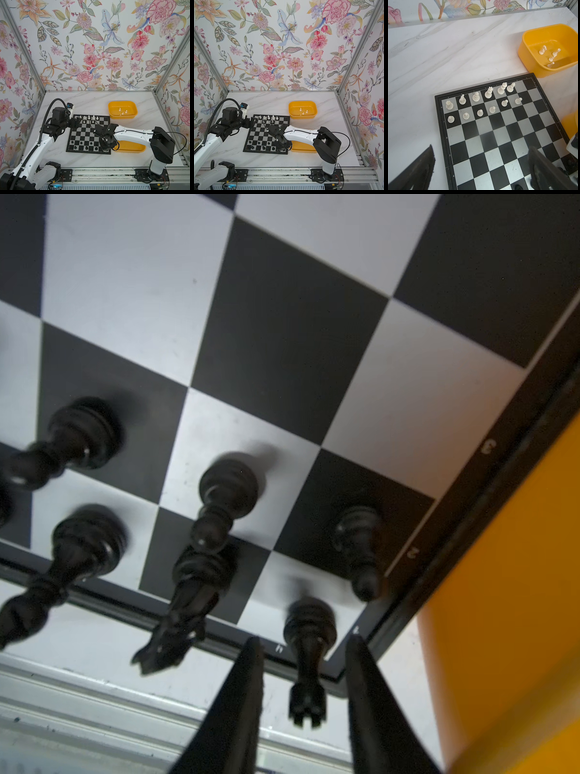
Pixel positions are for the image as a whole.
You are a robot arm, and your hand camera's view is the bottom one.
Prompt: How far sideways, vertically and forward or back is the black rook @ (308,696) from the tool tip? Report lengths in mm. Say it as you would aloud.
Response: three millimetres to the right; four millimetres down; nine millimetres back

